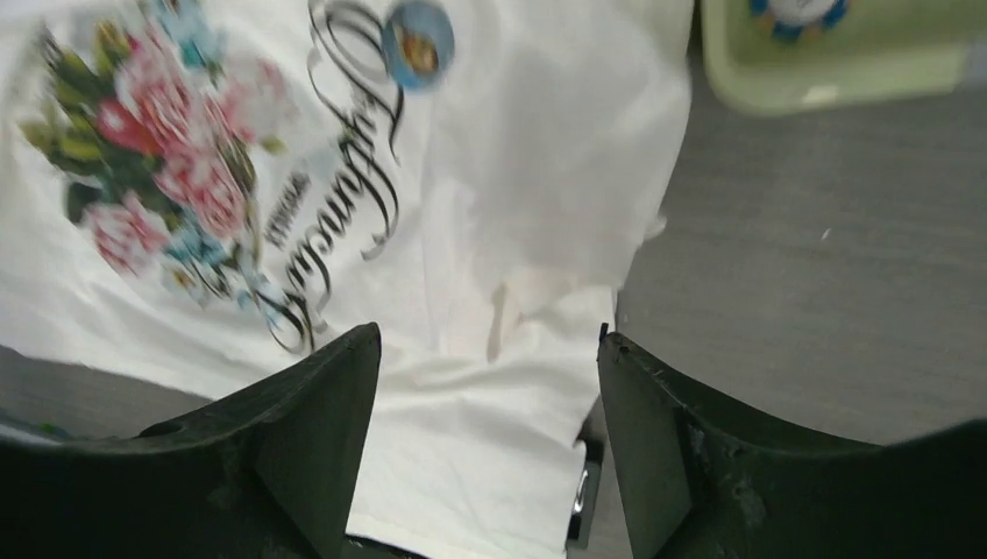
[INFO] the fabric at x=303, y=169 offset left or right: Left 114 millimeters
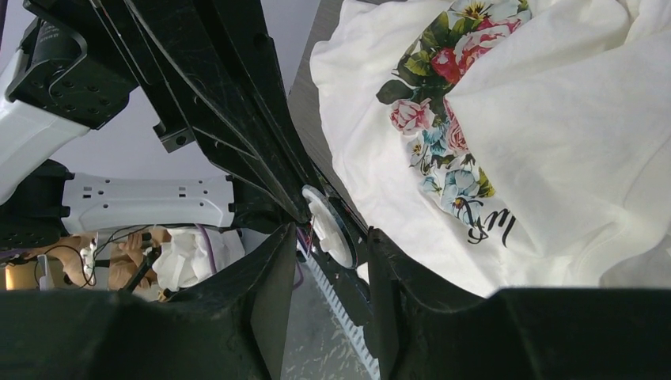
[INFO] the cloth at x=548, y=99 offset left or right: Right 125 millimeters
